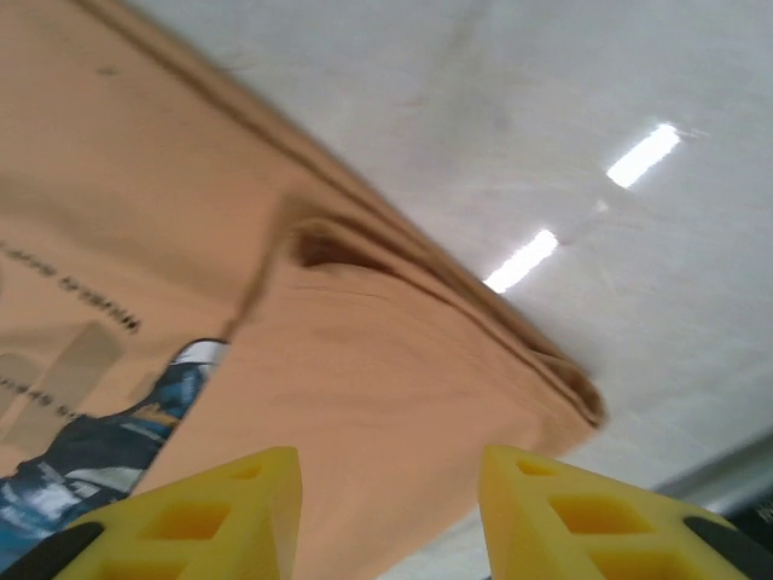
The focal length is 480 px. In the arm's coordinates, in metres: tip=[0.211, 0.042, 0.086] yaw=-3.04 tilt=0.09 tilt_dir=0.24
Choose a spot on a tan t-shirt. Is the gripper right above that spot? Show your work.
Tan t-shirt: pixel (362, 399)
Going straight down, the gripper lands at: (406, 295)
Gap right in the image ~ -0.017 m
Gap up in the image ~ -0.050 m
Image right, in the arm's axes = (cos(yaw), sin(yaw)) = (cos(-3.04), sin(-3.04)) = (-0.995, -0.101)
Image up, in the arm's axes = (-sin(yaw), cos(yaw)) = (0.101, -0.995)
Move = gap right * image right + gap up * image up = -0.017 * (-0.995, -0.101) + (-0.050) * (0.101, -0.995) = (0.012, 0.051) m
Target = tip + move = (0.211, 0.042) + (0.012, 0.051) = (0.223, 0.093) m
Length of the move = sqrt(0.012**2 + 0.051**2) = 0.052 m
Lined up (within 0.02 m)? 0.052 >= 0.02, so no
